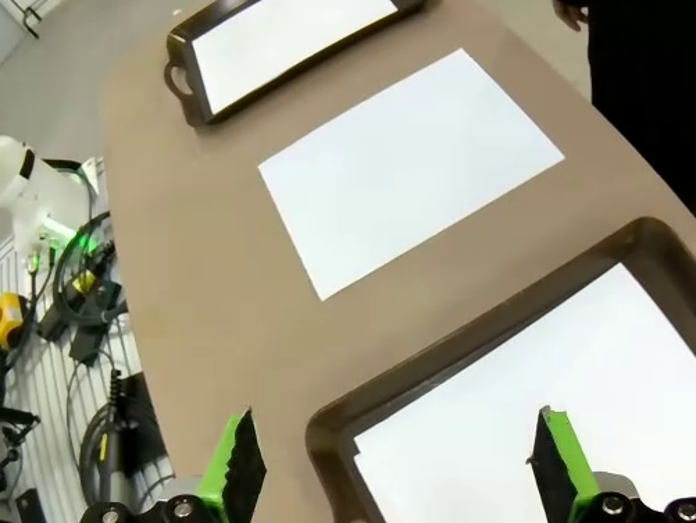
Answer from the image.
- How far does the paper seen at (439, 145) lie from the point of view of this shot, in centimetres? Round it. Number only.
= 54
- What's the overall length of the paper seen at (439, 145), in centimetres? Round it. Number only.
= 29
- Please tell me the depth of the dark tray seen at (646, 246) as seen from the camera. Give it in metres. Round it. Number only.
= 0.43
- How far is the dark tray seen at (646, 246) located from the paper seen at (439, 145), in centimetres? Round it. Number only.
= 25
